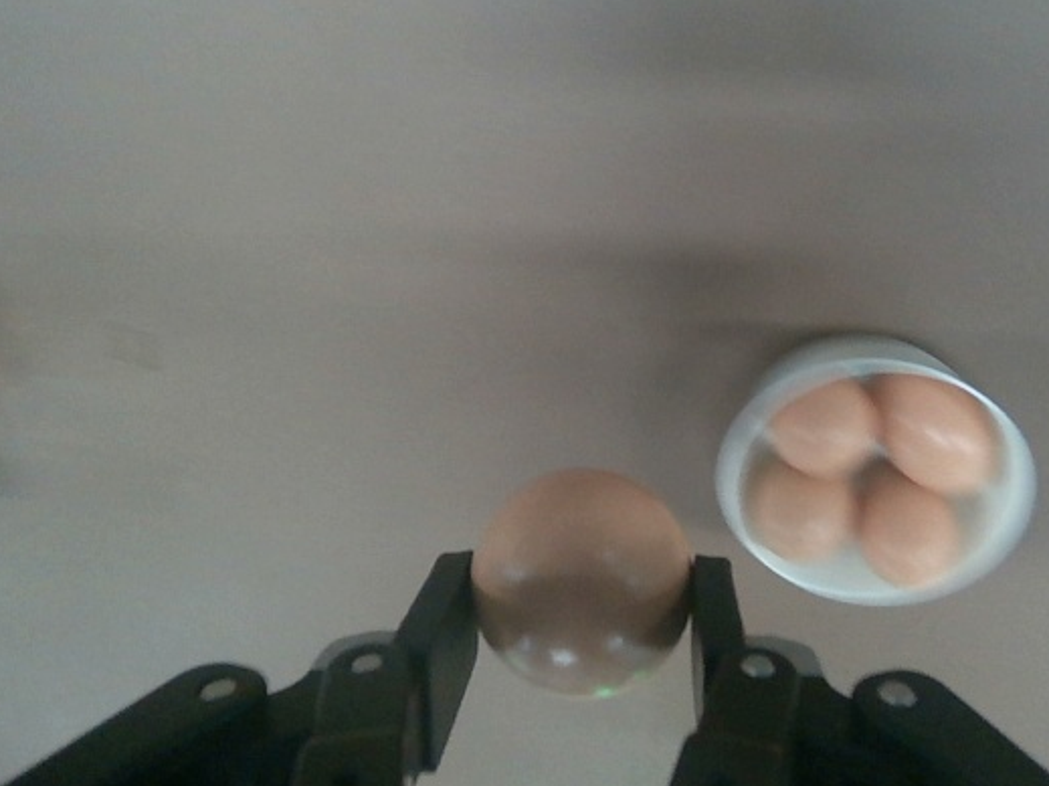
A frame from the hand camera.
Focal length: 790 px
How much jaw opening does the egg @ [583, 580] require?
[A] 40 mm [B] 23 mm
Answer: [A] 40 mm
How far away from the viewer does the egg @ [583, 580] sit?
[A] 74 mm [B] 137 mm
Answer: [B] 137 mm
